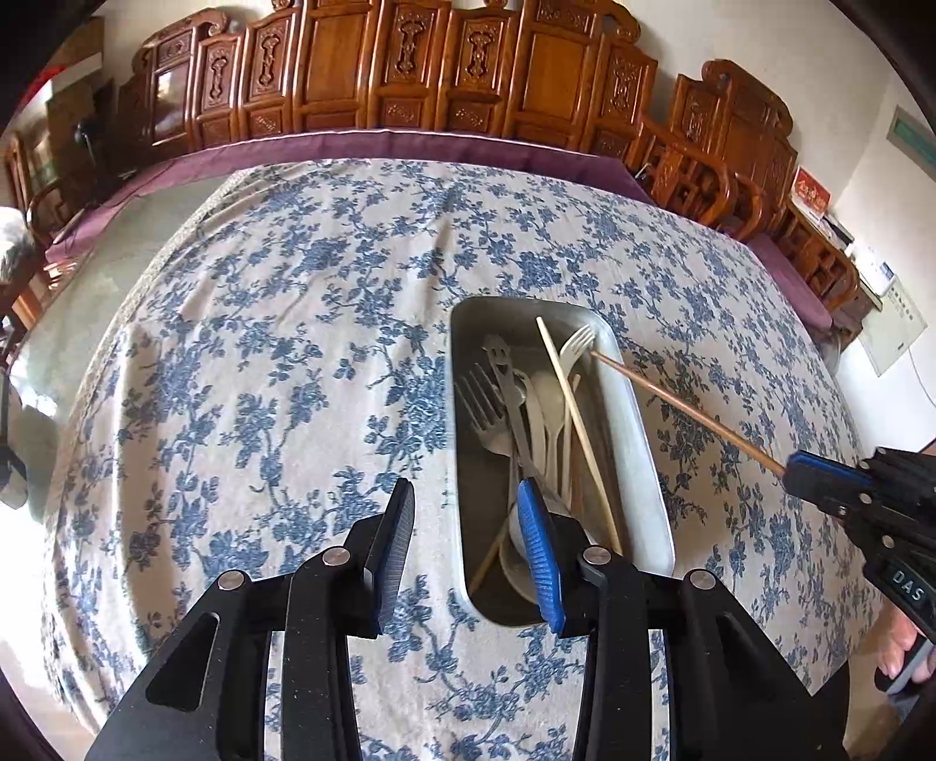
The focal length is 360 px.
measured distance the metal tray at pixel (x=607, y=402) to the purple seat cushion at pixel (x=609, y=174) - 37.7 inches.
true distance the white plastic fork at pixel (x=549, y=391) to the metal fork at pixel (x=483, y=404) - 2.2 inches.
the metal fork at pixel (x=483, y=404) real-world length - 2.3 inches.
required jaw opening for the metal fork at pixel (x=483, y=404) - 0.9 inches.
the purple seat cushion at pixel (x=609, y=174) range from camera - 33.9 inches.
